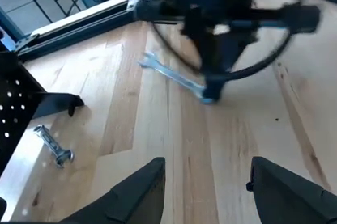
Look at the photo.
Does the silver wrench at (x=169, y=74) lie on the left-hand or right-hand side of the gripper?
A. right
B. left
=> B
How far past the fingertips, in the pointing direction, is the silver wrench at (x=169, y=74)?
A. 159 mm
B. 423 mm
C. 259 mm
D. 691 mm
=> C
